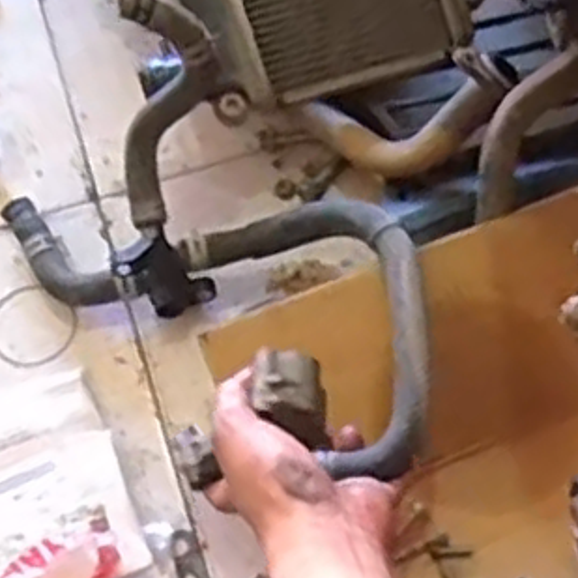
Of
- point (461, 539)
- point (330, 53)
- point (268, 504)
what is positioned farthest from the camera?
point (330, 53)

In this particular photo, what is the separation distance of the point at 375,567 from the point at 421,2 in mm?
435

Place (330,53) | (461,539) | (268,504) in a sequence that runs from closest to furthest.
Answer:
(268,504)
(461,539)
(330,53)

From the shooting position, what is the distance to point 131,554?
667 mm

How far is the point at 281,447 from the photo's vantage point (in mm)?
511

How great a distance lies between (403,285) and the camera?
64.0 centimetres

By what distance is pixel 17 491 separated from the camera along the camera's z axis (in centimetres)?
69.2

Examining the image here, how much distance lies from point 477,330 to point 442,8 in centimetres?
23.6

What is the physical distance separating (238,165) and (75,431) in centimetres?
22.9

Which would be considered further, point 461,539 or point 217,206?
point 217,206

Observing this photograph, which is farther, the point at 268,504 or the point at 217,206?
the point at 217,206

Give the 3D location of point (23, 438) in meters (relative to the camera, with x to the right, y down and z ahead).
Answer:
(-0.171, 0.097, 0.712)

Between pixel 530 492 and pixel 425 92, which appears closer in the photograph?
pixel 530 492

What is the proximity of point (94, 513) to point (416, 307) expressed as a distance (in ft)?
0.786

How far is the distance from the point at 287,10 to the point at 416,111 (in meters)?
0.114

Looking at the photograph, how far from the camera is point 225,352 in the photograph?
67.7 centimetres

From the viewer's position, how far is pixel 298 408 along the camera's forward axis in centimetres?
54.8

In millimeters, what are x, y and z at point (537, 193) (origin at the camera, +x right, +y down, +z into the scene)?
(179, -69, 769)

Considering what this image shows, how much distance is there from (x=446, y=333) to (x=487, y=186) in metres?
0.097

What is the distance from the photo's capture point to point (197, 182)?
0.787m

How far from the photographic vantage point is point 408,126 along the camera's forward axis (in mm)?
772

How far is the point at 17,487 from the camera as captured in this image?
2.275 ft

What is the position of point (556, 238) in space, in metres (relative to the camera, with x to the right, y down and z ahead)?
(0.169, -0.032, 0.674)
